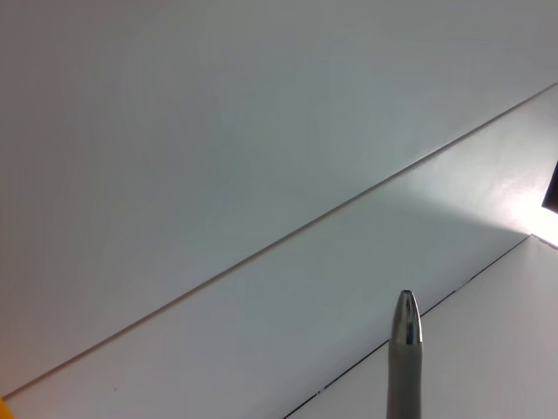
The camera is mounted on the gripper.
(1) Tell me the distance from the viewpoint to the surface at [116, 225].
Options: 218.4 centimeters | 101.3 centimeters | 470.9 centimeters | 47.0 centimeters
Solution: 47.0 centimeters
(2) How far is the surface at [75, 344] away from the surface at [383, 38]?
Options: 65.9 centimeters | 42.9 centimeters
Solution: 42.9 centimeters
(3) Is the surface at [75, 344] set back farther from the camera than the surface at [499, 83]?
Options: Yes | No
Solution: No
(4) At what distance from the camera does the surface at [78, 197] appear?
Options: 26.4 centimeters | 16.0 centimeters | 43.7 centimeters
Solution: 43.7 centimeters
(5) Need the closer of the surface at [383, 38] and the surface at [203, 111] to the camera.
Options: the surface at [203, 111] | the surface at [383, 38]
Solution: the surface at [203, 111]
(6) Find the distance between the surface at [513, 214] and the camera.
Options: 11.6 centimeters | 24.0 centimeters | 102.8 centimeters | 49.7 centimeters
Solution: 102.8 centimeters
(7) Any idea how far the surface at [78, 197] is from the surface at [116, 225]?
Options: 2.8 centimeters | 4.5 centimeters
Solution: 4.5 centimeters
